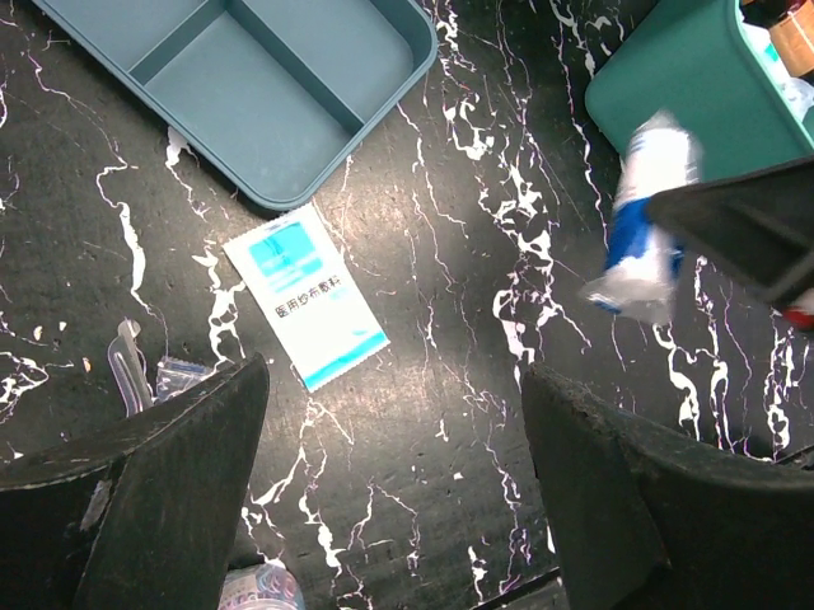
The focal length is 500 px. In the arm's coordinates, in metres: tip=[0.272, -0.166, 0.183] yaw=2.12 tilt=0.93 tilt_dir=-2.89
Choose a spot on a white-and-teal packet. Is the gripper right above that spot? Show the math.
White-and-teal packet: at (305, 300)
Going straight down, the gripper lands at: (300, 340)
Error right in the image ≈ 0.003 m
Error up in the image ≈ 0.024 m
Image right, in the arm's axes = (cos(yaw), sin(yaw)) = (cos(2.12), sin(2.12)) = (-0.522, 0.853)
Image up, in the arm's axes = (-sin(yaw), cos(yaw)) = (-0.853, -0.522)
Move = error right × image right + error up × image up = 0.003 × (-0.522, 0.853) + 0.024 × (-0.853, -0.522) = (-0.022, -0.010) m
Target = tip + move = (0.272, -0.166) + (-0.022, -0.010) = (0.250, -0.176) m
Length of the move = √((-0.022)² + (-0.010)²) = 0.024 m
Lined up (within 0.02 m)? 0.024 ≥ 0.02, so no
